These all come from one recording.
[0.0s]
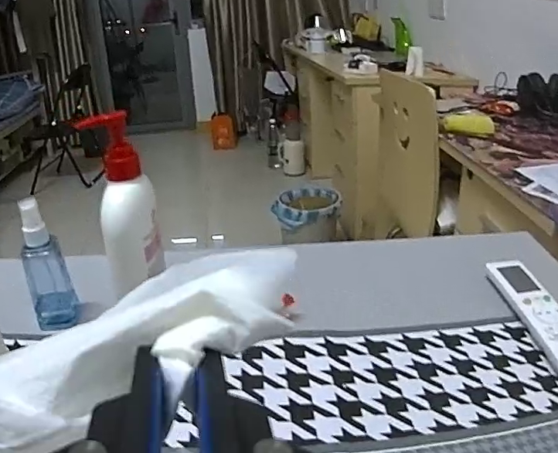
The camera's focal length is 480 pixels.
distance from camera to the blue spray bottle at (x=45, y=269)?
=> roughly 391 mm
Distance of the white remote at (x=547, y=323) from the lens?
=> roughly 384 mm
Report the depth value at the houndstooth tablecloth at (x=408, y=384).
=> roughly 355 mm
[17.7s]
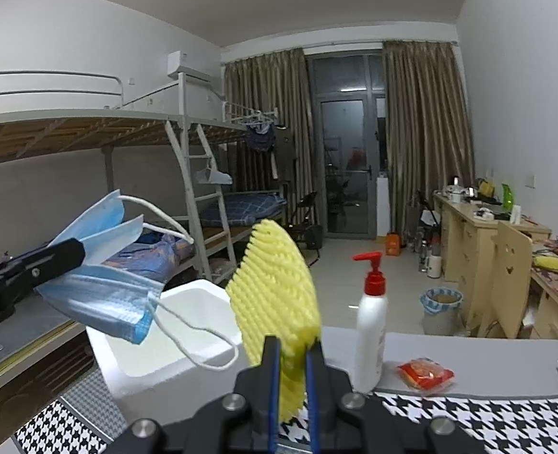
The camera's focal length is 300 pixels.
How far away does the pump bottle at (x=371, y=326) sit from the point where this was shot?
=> roughly 334 mm
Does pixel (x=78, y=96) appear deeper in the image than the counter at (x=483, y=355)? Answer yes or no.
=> yes
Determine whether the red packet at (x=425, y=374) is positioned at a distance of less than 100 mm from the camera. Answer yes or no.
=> no
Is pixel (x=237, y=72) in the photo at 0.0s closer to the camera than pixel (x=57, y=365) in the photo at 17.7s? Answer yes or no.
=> no
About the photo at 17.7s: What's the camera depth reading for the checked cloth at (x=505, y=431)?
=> roughly 220 mm
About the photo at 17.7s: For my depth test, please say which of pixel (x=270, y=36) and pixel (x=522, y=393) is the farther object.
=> pixel (x=270, y=36)
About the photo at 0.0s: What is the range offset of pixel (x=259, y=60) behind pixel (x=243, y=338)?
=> roughly 3061 mm
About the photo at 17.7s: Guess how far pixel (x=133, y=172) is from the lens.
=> roughly 2721 mm
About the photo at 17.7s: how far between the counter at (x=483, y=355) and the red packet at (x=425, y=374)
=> roughly 150 mm
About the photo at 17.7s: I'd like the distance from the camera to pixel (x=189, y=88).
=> roughly 3474 mm
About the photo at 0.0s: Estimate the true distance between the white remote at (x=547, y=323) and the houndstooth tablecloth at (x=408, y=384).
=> roughly 155 mm
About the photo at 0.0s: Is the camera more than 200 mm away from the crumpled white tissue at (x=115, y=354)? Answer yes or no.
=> no
